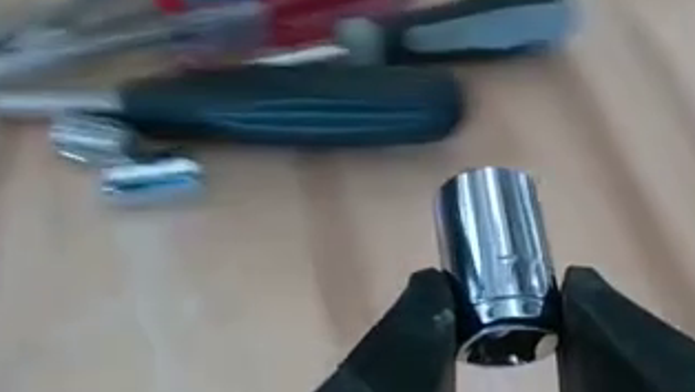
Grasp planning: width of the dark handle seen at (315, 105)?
Approx. 2.7cm.
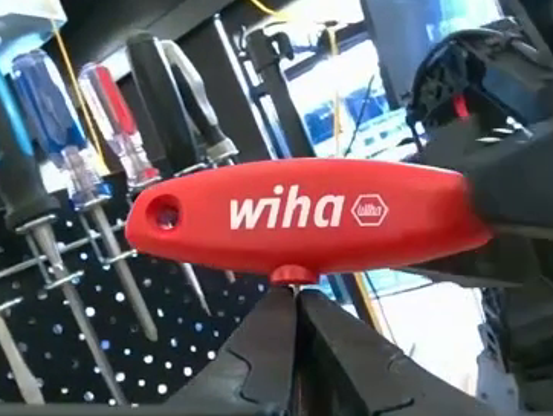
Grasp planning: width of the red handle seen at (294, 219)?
Approx. 2.5cm.
